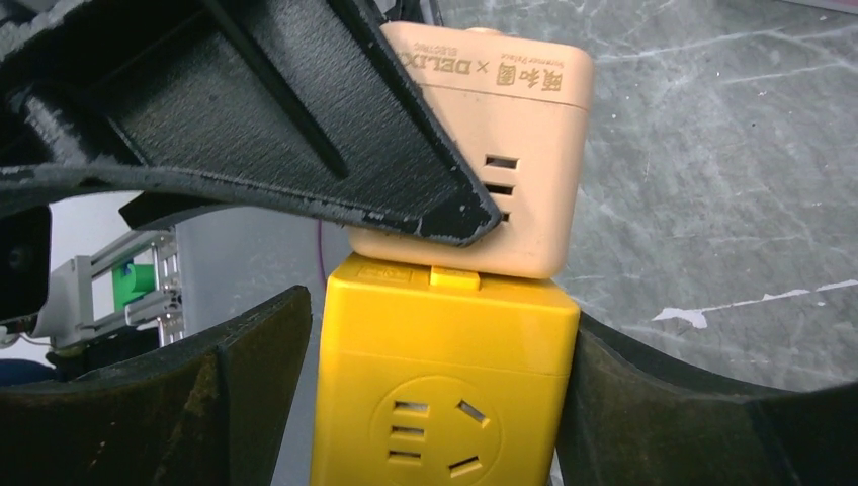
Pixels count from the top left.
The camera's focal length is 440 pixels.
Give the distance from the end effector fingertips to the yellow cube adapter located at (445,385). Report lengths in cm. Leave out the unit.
5.6
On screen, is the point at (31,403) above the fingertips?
no
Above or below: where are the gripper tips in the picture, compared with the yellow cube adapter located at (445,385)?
above
